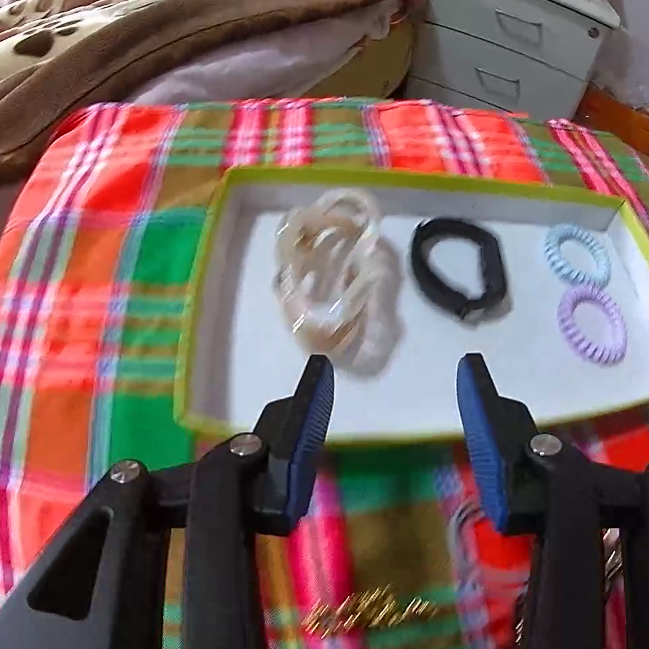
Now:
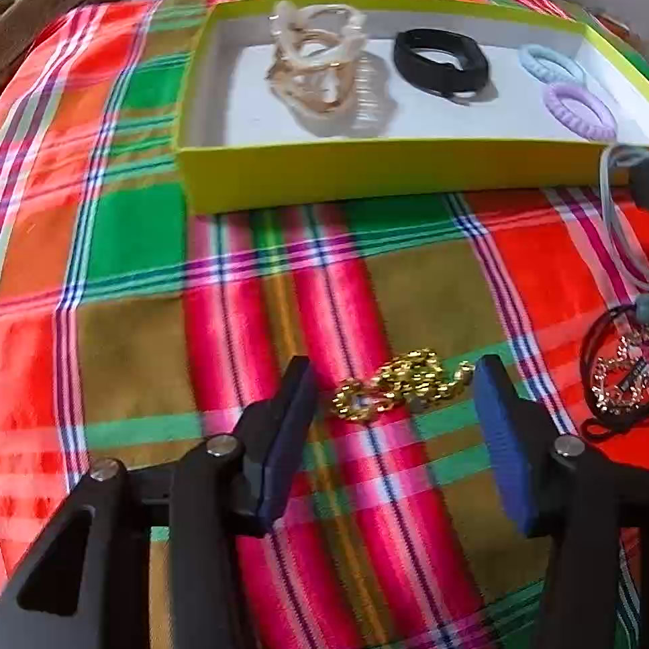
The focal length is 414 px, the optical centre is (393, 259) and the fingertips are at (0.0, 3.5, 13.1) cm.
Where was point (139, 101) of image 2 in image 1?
[151, 270]
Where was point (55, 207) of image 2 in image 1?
[72, 389]
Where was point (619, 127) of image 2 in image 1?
[630, 341]
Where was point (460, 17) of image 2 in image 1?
[489, 197]
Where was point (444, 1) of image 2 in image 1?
[475, 172]
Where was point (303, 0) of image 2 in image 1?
[323, 172]
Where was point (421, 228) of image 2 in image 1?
[403, 485]
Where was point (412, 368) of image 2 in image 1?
[373, 601]
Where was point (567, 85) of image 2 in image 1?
[587, 288]
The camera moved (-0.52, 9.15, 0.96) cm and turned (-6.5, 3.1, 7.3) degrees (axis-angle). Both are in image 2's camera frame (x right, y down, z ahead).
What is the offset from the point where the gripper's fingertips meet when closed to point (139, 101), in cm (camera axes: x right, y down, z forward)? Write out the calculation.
In image 1: (151, 270)
Lens distortion: too large to triangulate
Depth ≈ 18.7 cm
Right of the camera ≈ -14.2 cm
Down from the camera ≈ -8.9 cm
From the fingertips = (right, down, depth) − fingertips = (-14.2, -8.9, 18.7) − (0.0, 3.5, 13.1) = (-14.2, -12.4, 5.6) cm
Between the fingers? no
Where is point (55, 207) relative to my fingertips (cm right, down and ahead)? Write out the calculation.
In image 1: (72, 389)
Lens distortion: too large to triangulate
Depth ≈ 14.1 cm
Right of the camera ≈ -15.5 cm
Down from the camera ≈ -2.4 cm
From the fingertips = (right, down, depth) − fingertips = (-15.5, -2.4, 14.1) − (0.0, 3.5, 13.1) = (-15.5, -5.9, 1.0) cm
Between the fingers? no
